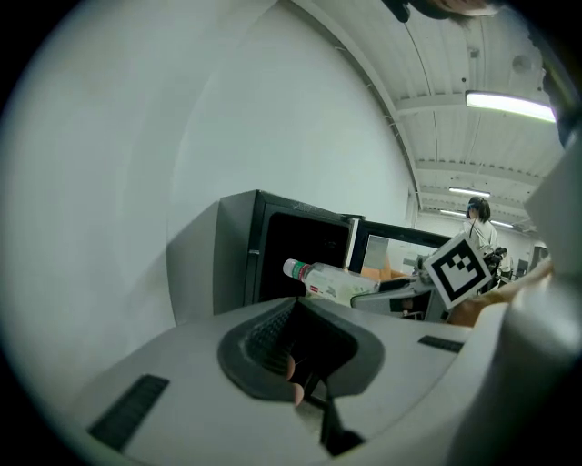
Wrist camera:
Report the depth value at the held bottle seen at (332, 280). Answer in millimeters. Answer: Roughly 228 mm
Report the depth value at pixel (394, 121). Answer in millimeters. Answer: Roughly 1449 mm
Report the depth value at pixel (283, 116). Answer in millimeters. Answer: Roughly 574 mm
Report the depth value at pixel (167, 258). Answer in millimeters. Answer: Roughly 399 mm
Report the depth value at pixel (223, 299). Answer in millimeters. Answer: Roughly 378 mm
Report the depth value at pixel (365, 226). Answer in millimeters. Answer: Roughly 419 mm
Report the depth value at pixel (379, 117). Answer in millimeters. Answer: Roughly 1296 mm
